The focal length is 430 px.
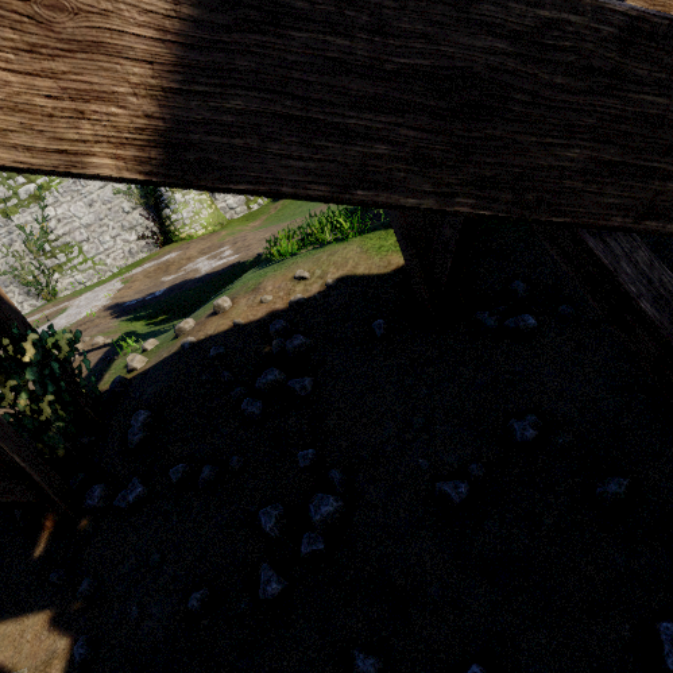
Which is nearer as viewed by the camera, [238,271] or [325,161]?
[325,161]

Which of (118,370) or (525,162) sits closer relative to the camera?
(525,162)

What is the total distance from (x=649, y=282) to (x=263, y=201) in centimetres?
2614

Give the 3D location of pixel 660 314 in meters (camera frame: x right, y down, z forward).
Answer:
(1.50, -0.09, 2.09)

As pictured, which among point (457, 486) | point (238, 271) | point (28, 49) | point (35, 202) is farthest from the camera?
point (35, 202)

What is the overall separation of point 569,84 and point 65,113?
1.18m

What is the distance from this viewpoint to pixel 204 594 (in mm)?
3333

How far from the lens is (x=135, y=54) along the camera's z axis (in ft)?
2.97

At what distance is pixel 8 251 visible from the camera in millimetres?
23659

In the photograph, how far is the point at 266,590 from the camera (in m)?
3.12

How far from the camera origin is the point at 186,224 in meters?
24.5

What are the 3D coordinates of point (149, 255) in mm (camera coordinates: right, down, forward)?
(-10491, -4421, 23894)

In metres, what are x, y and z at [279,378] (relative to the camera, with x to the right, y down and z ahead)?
(-0.66, 0.50, 4.92)

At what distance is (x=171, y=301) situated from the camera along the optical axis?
14.2 meters

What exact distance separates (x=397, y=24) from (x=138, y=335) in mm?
11096

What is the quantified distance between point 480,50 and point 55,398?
19.6ft

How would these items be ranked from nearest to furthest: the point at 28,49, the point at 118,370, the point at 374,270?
the point at 28,49, the point at 374,270, the point at 118,370

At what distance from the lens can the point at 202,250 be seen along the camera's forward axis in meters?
20.6

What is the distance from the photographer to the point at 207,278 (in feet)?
50.0

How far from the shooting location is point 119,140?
3.09 ft

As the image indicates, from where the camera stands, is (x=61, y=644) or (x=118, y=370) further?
(x=118, y=370)

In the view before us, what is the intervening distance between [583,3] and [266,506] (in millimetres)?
3810

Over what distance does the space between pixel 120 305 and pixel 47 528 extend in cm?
1271
